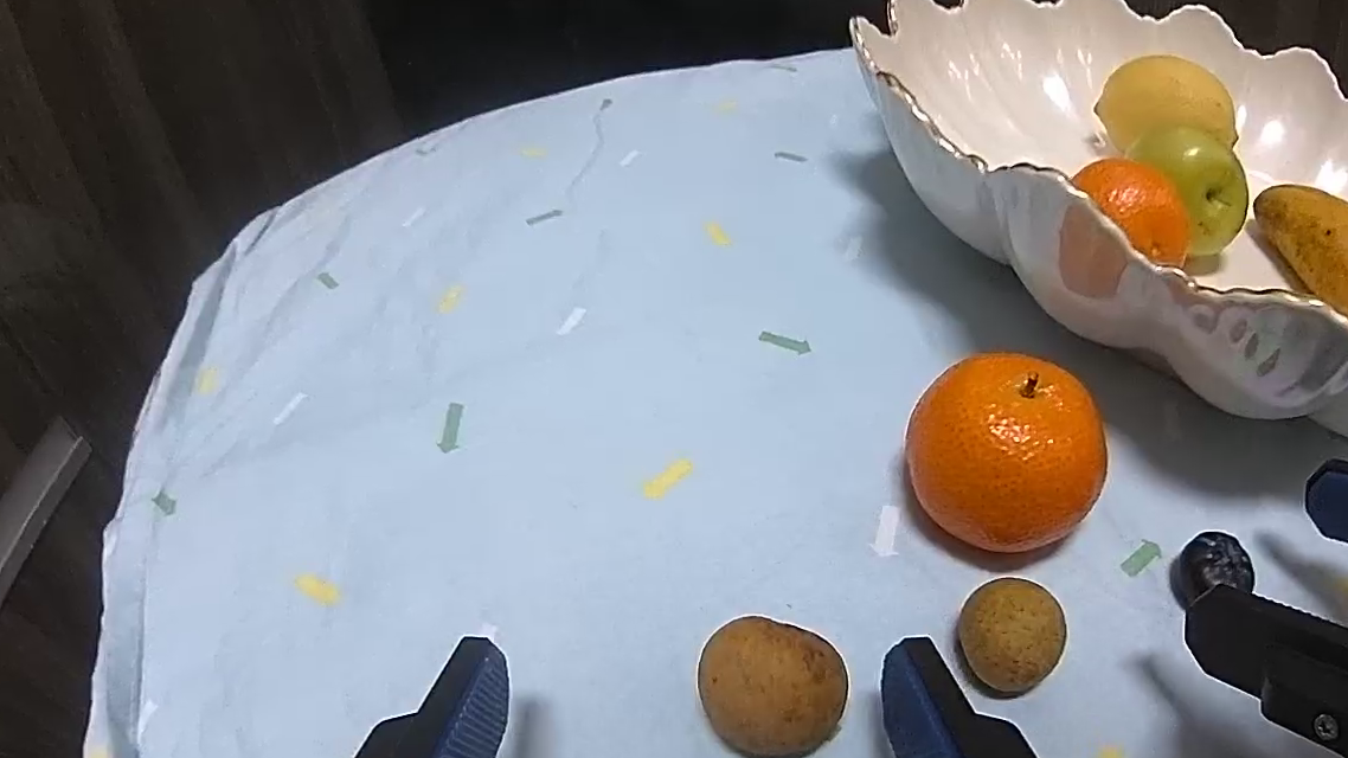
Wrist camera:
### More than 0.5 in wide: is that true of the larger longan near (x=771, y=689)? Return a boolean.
True

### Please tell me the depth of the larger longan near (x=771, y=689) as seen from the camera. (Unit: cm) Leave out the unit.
11.9

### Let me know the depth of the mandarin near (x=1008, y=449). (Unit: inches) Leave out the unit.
5.4

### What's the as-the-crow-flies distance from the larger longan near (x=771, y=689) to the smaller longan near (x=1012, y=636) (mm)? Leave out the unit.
48

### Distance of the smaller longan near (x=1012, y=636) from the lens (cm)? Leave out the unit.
12.6

